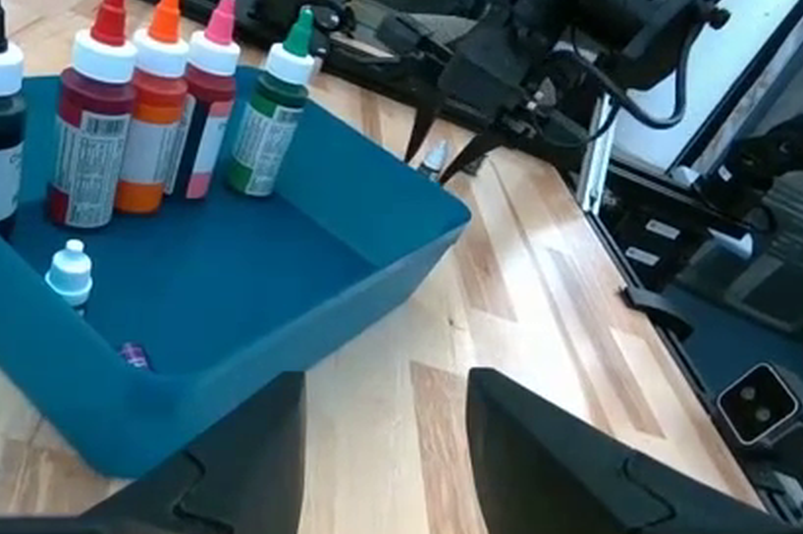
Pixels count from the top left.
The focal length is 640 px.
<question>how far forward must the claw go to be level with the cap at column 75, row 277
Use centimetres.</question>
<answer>Around 14.3 cm to go.</answer>
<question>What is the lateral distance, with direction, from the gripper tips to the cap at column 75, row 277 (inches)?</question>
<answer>Just about 4.5 in left.</answer>
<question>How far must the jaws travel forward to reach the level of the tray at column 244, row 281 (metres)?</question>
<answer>Roughly 0.243 m.</answer>
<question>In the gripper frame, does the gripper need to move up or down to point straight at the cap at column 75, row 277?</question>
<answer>In the tool frame, pointing straight at the cap at column 75, row 277 requires the gripper to move down.</answer>
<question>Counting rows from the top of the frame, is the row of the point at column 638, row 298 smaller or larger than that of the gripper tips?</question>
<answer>The row number is smaller for the point at column 638, row 298.</answer>
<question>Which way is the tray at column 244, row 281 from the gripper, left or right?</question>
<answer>Left for the tray at column 244, row 281.</answer>
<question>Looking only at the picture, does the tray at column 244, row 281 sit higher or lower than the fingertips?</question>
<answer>The tray at column 244, row 281 is higher in the picture.</answer>
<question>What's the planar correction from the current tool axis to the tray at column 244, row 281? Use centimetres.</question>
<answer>The gripper should go 6.2 cm left and 6.2 cm down.</answer>
